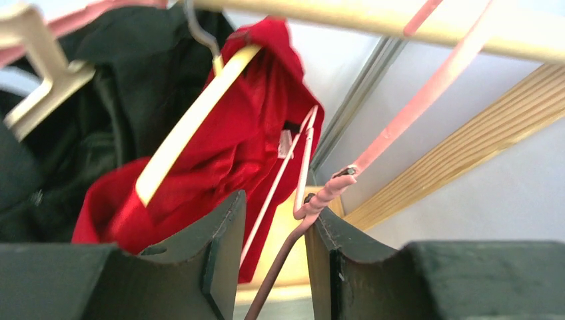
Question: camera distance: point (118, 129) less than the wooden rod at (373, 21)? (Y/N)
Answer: N

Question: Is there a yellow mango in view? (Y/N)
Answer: N

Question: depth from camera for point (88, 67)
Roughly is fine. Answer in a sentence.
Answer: I'd estimate 20 cm.

